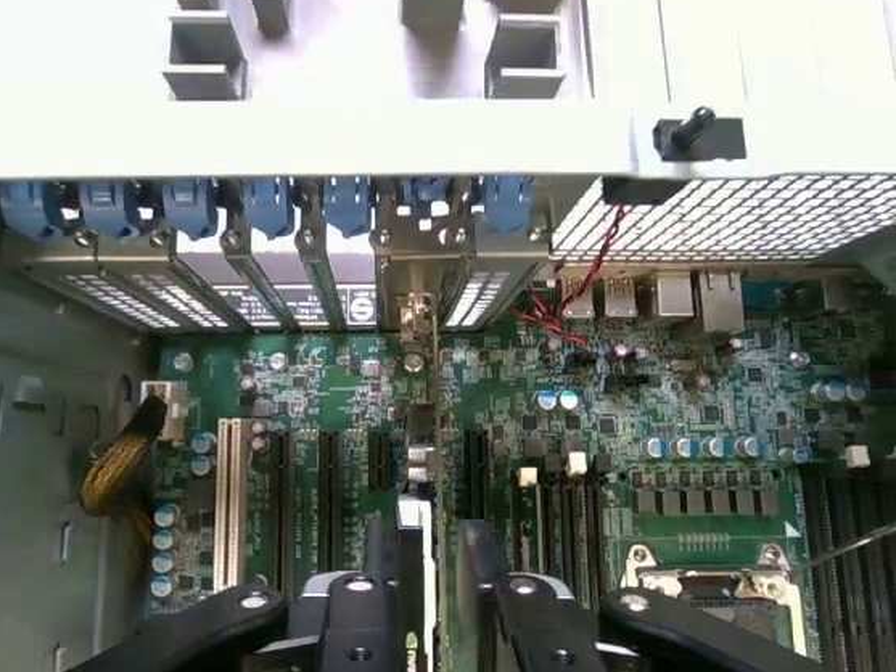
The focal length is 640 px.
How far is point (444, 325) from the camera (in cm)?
26.0
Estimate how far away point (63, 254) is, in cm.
17.1
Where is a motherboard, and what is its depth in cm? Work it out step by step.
Pixel: (647, 455)
Edge pixels: (156, 522), (805, 505)
Span in pixels = √((805 - 156)² + (522 - 505)²) = 649 px
Physical span ≈ 27.3 cm
Distance from the camera = focal length · physical span / span in pixels = 640 · 27.3 / 649 = 26.9 cm
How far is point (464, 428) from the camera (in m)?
0.271
